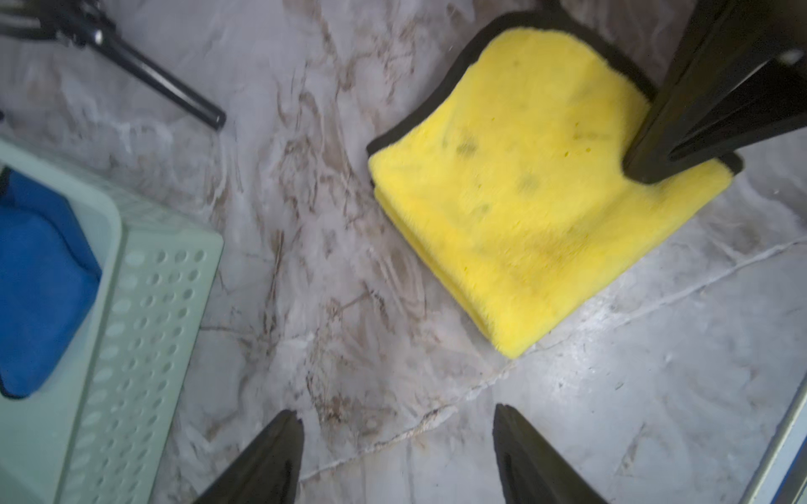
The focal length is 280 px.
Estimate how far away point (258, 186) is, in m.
0.220
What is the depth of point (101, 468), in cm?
19.1
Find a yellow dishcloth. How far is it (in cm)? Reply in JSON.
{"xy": [511, 200], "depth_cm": 16.6}
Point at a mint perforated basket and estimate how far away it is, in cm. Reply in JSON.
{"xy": [82, 436], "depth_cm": 17.1}
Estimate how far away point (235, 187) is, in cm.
22.4
